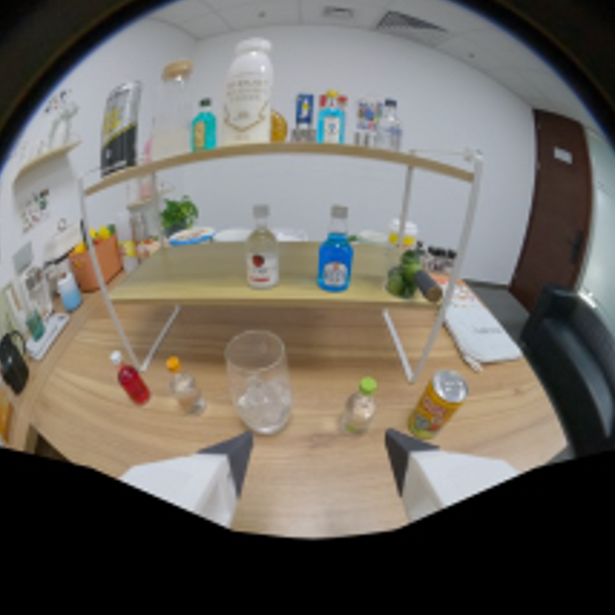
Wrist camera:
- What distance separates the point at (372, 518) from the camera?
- The depth is 20.2 cm.
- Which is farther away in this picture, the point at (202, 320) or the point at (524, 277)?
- The more distant is the point at (524, 277).
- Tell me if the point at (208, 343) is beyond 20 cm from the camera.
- yes
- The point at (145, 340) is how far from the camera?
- Depth: 44.1 cm.
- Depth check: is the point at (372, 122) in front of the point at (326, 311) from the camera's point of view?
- no
